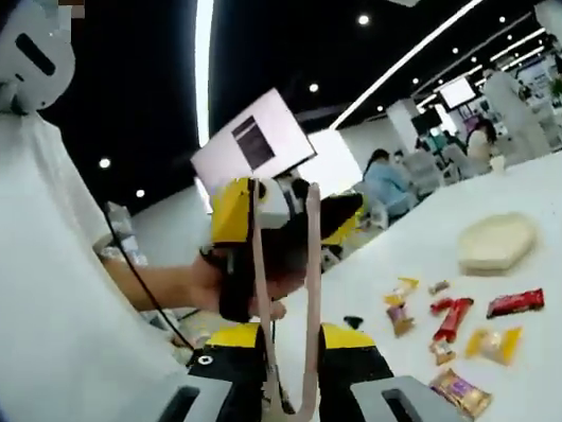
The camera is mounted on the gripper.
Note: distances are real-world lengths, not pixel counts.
1. Quick check: how far is pixel (484, 213) from pixel (382, 304)?
0.43 metres
2. Quick check: how far is pixel (216, 102) from pixel (232, 101)?
0.25 metres
3. Quick check: how far is pixel (440, 279) from pixel (302, 106)?
4.18 metres
4. Give the depth of pixel (216, 102) relative to the camera.
2.74 metres
5. Which of pixel (367, 38) and pixel (382, 304) is at the greater distance from the camera?
Pixel (367, 38)
6. What's the range from the camera to pixel (232, 101)?
2.89 metres
7. please estimate depth for pixel (302, 106)
3.95 metres
